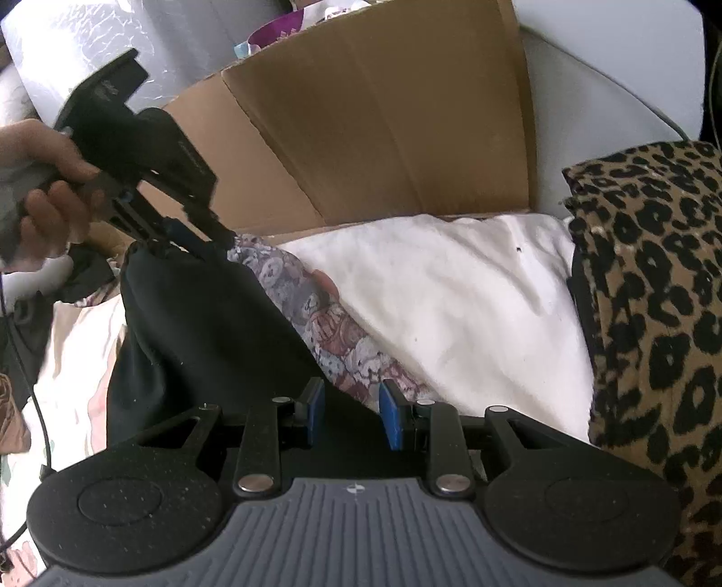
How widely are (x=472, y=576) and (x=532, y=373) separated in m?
0.174

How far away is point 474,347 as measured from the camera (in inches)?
8.25

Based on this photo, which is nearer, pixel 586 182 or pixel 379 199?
pixel 586 182

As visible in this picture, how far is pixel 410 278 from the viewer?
0.264 m

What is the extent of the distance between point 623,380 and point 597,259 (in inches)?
2.53

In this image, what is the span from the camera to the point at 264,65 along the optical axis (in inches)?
8.04

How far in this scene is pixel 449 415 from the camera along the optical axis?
85 millimetres

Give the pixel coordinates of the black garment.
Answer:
(198, 325)

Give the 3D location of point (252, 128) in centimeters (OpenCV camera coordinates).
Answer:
(-9.8, -16.2, 26.5)

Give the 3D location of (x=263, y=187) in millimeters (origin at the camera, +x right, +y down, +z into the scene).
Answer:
(-101, -123, 326)

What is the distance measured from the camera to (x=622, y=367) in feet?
0.377

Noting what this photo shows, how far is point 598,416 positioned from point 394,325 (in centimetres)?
15.4

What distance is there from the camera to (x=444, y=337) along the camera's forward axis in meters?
0.223

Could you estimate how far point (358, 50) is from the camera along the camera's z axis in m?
0.185

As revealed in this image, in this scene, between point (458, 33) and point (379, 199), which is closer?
point (458, 33)

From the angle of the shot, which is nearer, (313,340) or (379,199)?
(313,340)

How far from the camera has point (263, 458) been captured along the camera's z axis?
0.063 meters

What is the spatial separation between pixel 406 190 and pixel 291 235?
14.8cm
